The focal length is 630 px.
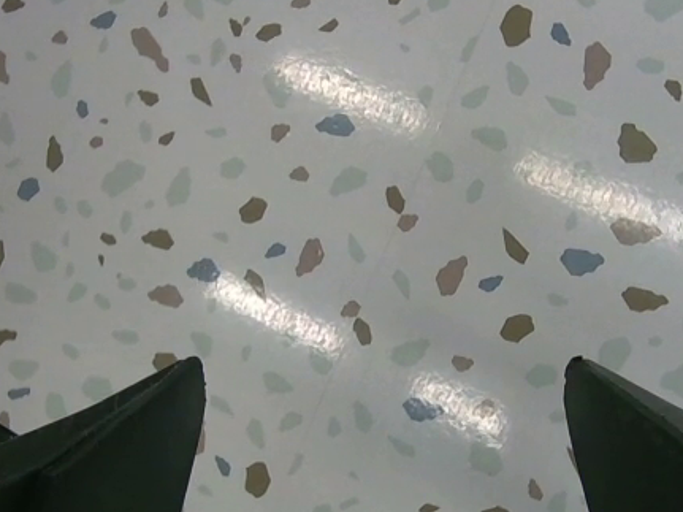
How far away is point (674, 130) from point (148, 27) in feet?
0.89

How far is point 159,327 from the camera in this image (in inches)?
13.48

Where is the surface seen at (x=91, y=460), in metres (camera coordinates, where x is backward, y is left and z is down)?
(-0.094, 0.037, 0.031)

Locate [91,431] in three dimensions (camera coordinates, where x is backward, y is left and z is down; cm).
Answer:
(-9.8, 3.9, 2.7)

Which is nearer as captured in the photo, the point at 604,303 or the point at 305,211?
the point at 604,303

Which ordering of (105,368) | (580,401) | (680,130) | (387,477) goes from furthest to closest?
(105,368) → (387,477) → (680,130) → (580,401)

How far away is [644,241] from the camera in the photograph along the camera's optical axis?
0.881ft

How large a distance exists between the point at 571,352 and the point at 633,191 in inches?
3.05

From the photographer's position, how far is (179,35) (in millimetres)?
343

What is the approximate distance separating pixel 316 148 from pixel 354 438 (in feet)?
0.48

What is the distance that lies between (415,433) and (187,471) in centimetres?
18.1

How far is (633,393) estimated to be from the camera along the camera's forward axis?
0.363 ft

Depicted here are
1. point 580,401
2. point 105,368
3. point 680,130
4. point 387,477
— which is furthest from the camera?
point 105,368

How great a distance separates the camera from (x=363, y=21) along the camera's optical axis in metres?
0.31

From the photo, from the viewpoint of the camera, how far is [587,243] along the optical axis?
0.906 feet

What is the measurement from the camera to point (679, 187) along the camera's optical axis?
0.870 feet

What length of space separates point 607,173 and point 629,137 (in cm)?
1.8

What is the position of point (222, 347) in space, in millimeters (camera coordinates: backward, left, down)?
(-330, 62, 49)

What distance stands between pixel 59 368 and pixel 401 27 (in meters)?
0.26

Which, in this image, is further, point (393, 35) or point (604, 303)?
point (393, 35)

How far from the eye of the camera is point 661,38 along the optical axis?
27.0 centimetres

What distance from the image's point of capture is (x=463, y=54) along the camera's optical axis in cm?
29.6

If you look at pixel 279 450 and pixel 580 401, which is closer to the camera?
pixel 580 401
